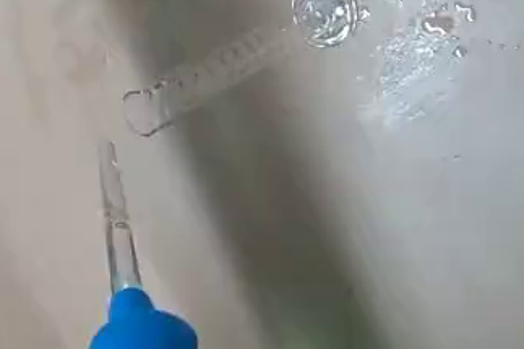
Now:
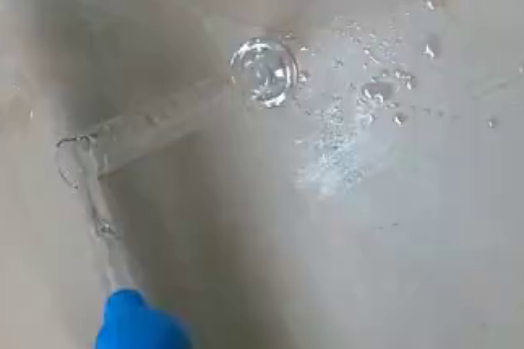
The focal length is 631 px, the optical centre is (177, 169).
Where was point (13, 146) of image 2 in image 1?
[93, 91]
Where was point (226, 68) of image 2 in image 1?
[288, 9]
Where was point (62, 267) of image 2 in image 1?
[143, 202]
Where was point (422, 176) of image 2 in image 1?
[484, 108]
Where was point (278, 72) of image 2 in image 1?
[338, 10]
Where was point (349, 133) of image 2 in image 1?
[410, 68]
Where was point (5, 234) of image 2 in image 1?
[91, 173]
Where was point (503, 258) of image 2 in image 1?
out of view
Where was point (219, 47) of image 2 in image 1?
out of view
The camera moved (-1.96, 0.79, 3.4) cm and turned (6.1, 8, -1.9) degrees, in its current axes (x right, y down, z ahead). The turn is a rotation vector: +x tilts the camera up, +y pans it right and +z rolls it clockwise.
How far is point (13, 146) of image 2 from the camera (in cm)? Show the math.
Match in image 1: (93, 91)
Lens distortion: small
Corrected for the turn = (93, 91) rotated by (-6.1, -8, 1.9) degrees = (4, 153)
Parallax in x = 4 - 13 = -9 px, too small to triangulate
Estimated depth ≈ 74.6 cm
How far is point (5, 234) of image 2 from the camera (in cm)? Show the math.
Match in image 1: (91, 173)
Lens distortion: small
Corrected for the turn = (91, 173) rotated by (-6.1, -8, 1.9) degrees = (-3, 237)
Parallax in x = -3 - 5 = -8 px, too small to triangulate
Estimated depth ≈ 81.3 cm
